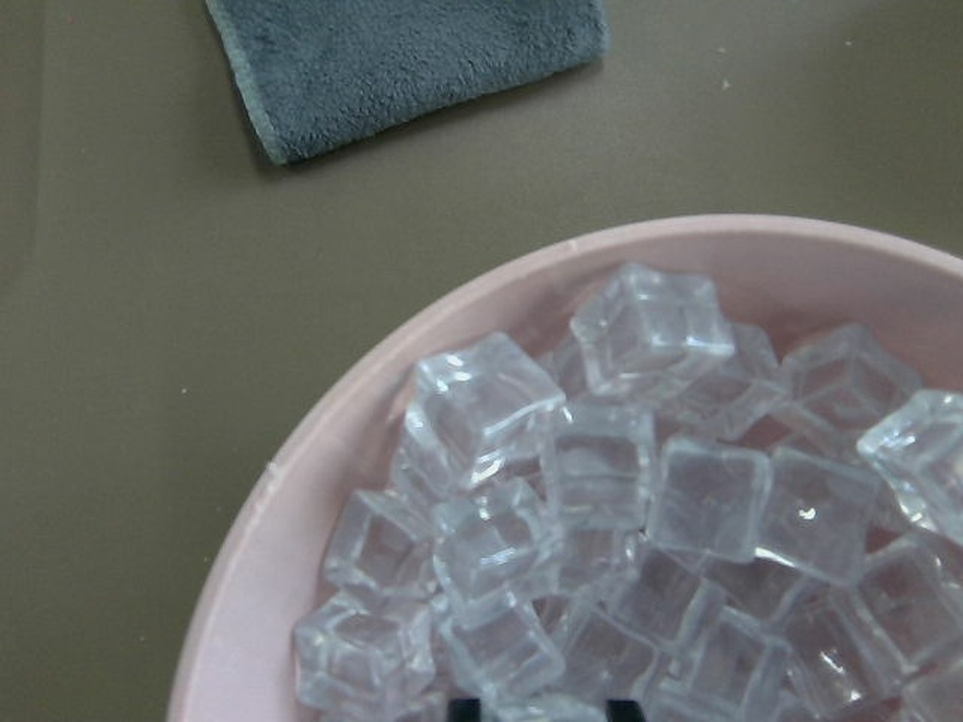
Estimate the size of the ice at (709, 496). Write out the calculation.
True span ≈ 2.3 cm
Edge pixels: (699, 550), (720, 444)
Span in pixels = √((720 − 699)² + (550 − 444)²) = 108 px
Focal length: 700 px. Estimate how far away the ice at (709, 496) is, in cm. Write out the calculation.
Distance from the camera = focal length × true span ÷ span in pixels = 700 × 2.3 ÷ 108 = 14.9 cm
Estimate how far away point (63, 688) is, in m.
0.213
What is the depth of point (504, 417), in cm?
14.4
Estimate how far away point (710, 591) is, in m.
0.159
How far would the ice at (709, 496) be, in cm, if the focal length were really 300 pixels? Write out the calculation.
Distance from the camera = focal length × true span ÷ span in pixels = 300 × 2.3 ÷ 108 = 6.4 cm
